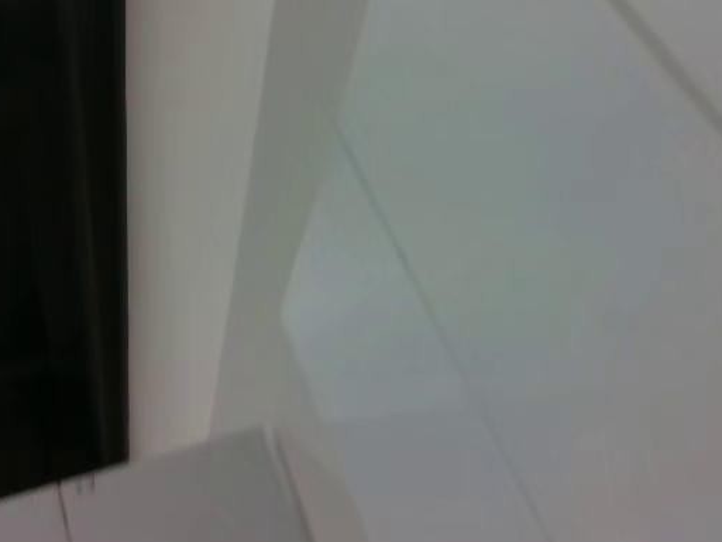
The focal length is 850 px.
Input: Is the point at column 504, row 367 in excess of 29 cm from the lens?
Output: Yep.
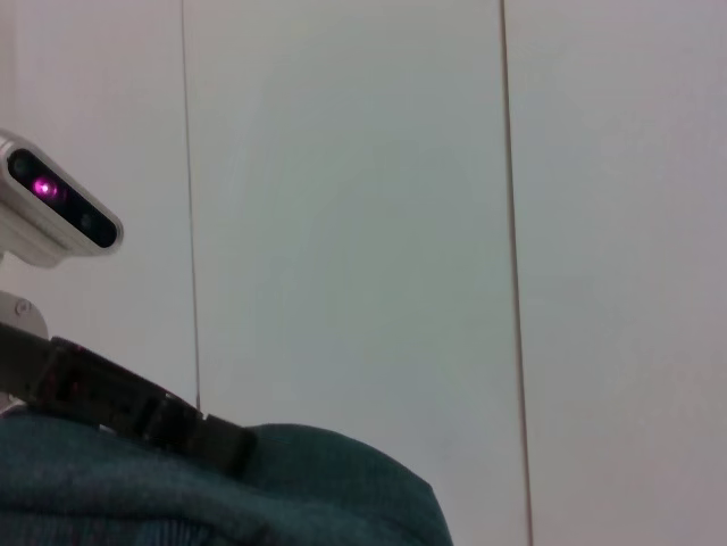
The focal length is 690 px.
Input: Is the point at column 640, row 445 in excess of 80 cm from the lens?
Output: Nope.
